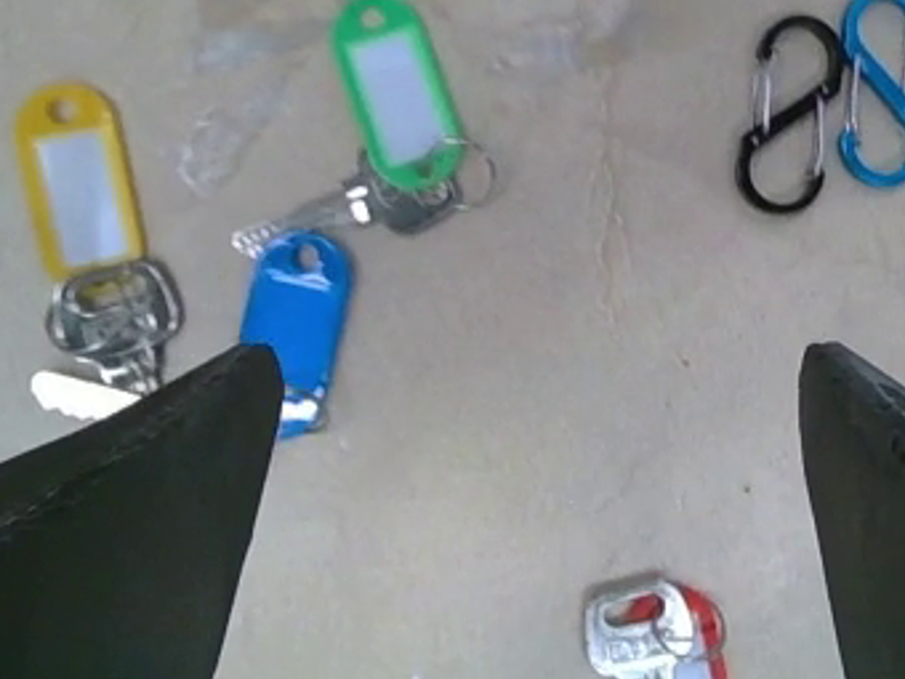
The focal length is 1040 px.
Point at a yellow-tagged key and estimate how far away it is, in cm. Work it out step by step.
Pixel: (75, 161)
Endpoints: (57, 86), (95, 266)
Size in pixels = √((95 − 57)² + (266 − 86)²) = 184 px
Physical size ≈ 4.2 cm
Depth = focal length × physical size ÷ size in pixels = 1040 × 4.2 ÷ 184 = 23.7 cm
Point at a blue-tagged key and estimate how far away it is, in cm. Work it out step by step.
Pixel: (299, 291)
Endpoints: (244, 325), (338, 343)
Size in pixels = √((338 − 244)² + (343 − 325)²) = 96 px
Physical size ≈ 2.2 cm
Depth = focal length × physical size ÷ size in pixels = 1040 × 2.2 ÷ 96 = 23.8 cm
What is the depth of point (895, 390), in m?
0.12
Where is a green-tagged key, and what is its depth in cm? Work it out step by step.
Pixel: (395, 78)
Endpoints: (351, 106), (442, 76)
Size in pixels = √((442 − 351)² + (106 − 76)²) = 96 px
Physical size ≈ 2.3 cm
Depth = focal length × physical size ÷ size in pixels = 1040 × 2.3 ÷ 96 = 24.9 cm
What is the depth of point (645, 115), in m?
0.26
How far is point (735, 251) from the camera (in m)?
0.26
